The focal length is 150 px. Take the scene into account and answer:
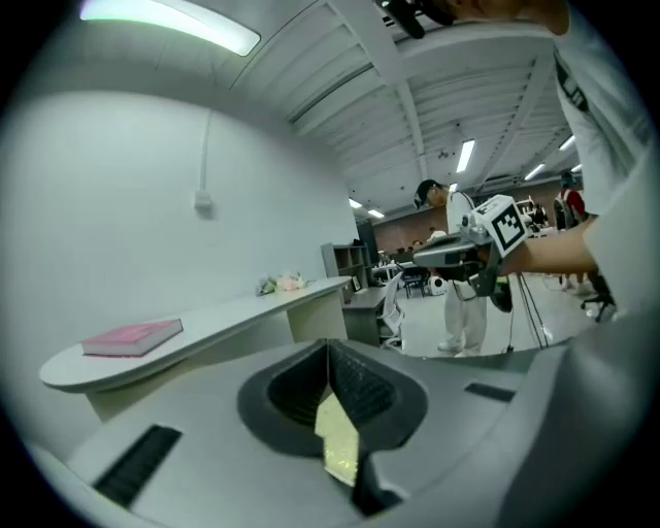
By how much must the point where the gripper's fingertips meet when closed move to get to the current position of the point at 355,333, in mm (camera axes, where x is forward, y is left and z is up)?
(1288, -240, -621)

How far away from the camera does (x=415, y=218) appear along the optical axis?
15.385 feet

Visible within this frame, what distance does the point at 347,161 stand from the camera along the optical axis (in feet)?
8.205

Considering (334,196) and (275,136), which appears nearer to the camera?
(275,136)

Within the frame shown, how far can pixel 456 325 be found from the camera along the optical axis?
1.083 metres

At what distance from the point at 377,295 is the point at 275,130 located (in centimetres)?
198.6

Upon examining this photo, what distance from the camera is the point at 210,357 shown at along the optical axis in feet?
1.976

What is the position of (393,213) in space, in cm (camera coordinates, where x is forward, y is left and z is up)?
(487.6, -215.5, 165.6)

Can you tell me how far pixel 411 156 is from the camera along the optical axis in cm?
250.1

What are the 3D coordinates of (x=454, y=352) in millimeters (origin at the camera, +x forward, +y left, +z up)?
(1128, -1196, -855)

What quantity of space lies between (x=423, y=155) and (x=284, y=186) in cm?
259.9

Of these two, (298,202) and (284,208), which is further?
(298,202)

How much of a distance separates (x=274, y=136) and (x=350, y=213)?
138.0 centimetres

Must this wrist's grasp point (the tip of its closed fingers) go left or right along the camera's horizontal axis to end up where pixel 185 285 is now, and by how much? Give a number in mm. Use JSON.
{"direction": "left", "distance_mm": 700}

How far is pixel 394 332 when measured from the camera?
129.1 cm

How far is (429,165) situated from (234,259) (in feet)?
13.770

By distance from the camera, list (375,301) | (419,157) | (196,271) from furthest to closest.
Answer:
(419,157) → (375,301) → (196,271)

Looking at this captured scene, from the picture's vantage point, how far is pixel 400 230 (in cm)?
489.1

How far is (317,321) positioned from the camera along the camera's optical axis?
0.665 meters

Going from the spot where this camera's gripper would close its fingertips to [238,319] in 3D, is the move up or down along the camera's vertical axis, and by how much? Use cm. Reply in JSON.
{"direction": "down", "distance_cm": 8.7}

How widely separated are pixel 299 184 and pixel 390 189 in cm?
347.3

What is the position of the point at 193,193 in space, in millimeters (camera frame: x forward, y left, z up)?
(653, 750, 386)

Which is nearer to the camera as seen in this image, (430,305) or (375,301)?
(375,301)

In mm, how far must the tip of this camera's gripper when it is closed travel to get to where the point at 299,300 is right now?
416

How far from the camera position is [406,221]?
4788 mm

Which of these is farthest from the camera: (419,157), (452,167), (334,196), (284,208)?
(452,167)

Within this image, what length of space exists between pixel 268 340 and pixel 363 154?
2.964 m
